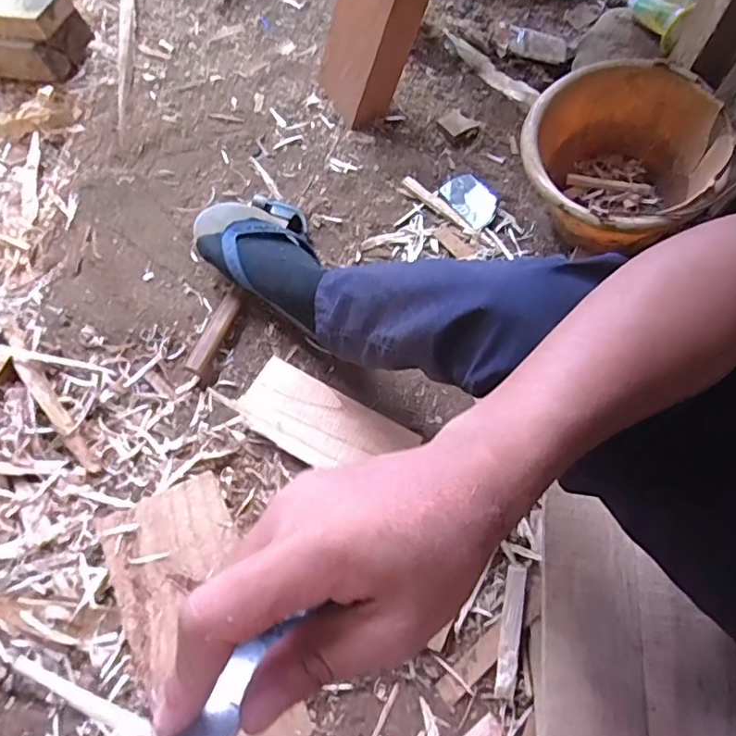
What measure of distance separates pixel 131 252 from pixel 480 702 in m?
0.710

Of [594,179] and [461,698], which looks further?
[594,179]

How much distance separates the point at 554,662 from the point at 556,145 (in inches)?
25.72

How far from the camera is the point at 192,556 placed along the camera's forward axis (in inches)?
23.65

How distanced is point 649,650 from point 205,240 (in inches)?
25.94

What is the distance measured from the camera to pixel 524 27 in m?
0.944

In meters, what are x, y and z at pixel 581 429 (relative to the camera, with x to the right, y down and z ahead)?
(0.095, 0.027, 0.244)

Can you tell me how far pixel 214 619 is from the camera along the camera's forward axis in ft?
0.603

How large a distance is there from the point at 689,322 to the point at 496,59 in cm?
82.1

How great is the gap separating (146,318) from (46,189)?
0.277 meters

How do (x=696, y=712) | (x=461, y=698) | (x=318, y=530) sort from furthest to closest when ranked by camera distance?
(x=461, y=698)
(x=696, y=712)
(x=318, y=530)

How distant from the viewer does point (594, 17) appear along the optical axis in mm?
984

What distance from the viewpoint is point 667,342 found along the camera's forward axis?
270 millimetres

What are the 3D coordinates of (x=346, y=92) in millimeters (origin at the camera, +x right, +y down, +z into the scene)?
(-32, -430, 850)

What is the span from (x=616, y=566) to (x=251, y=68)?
94.6 centimetres

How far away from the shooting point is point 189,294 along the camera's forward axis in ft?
2.612

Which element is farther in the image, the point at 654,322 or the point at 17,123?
the point at 17,123

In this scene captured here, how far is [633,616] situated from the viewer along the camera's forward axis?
0.505m

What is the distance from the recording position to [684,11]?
2.616 feet

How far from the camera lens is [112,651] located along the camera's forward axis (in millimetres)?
610

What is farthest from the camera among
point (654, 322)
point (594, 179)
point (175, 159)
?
point (175, 159)

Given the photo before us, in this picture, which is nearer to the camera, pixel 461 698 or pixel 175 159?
pixel 461 698

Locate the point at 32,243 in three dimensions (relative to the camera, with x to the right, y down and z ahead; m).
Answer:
(-0.449, -0.171, 0.795)
